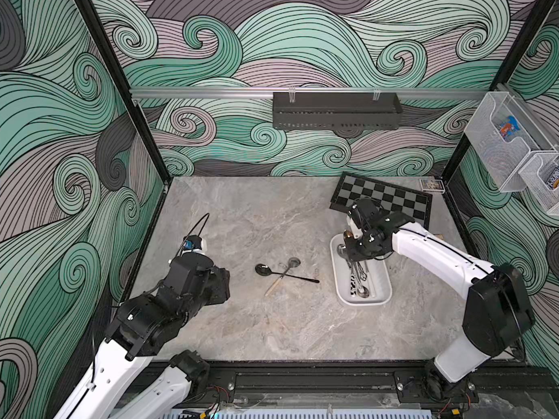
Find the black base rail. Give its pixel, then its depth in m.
(209, 386), 0.741 m
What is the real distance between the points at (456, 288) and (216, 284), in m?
0.451
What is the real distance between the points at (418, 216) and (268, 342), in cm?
67.2
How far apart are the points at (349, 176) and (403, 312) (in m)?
0.545
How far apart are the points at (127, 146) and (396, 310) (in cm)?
102.4
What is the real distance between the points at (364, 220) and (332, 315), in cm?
35.2
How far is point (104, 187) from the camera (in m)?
0.878
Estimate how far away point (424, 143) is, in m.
1.166
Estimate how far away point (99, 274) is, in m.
0.855
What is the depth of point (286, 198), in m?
1.178
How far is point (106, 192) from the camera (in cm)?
88.6
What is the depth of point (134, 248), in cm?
104.7
